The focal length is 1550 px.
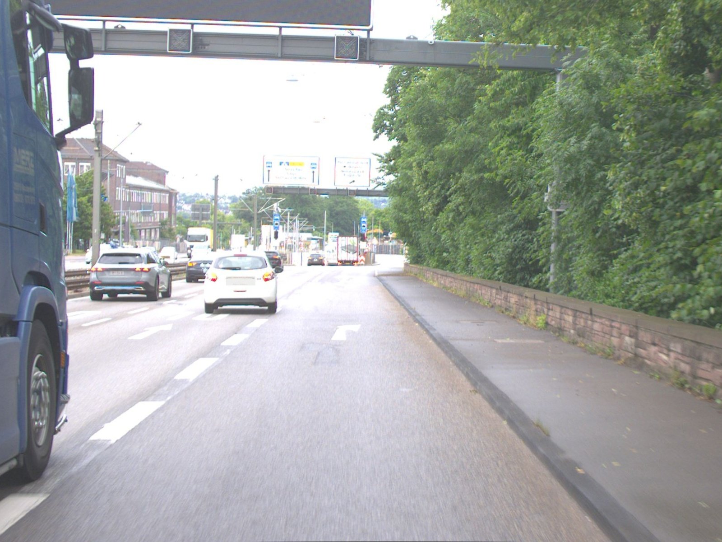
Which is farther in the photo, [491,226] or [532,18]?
[491,226]

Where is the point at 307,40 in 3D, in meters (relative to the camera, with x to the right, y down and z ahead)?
(-1.10, -4.68, 31.65)

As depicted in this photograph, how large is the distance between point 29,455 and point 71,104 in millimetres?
2245

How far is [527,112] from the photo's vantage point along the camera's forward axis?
1641 inches

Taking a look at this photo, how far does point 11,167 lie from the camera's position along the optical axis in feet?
29.9

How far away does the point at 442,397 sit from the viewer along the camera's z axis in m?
16.3

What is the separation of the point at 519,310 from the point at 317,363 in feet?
45.7

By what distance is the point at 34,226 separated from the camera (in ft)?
32.3

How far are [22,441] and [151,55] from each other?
23140mm

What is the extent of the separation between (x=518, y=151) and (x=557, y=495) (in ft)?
92.7

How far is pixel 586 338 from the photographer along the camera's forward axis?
2335cm

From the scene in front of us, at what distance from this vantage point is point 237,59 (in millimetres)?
31729

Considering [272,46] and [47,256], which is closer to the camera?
[47,256]

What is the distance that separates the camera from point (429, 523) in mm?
8859

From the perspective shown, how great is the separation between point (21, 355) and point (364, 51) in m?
22.7

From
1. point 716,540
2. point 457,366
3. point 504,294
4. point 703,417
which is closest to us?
point 716,540

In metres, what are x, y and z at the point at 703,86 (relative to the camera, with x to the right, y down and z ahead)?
(4.95, -2.64, 22.28)

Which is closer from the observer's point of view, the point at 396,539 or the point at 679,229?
the point at 396,539

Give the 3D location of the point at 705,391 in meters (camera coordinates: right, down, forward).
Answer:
(3.37, 1.18, 15.13)

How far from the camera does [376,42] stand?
1240 inches

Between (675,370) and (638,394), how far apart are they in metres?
1.27

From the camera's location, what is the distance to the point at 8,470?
29.6 feet

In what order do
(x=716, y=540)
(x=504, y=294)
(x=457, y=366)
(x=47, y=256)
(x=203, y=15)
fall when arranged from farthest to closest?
(x=504, y=294)
(x=203, y=15)
(x=457, y=366)
(x=47, y=256)
(x=716, y=540)
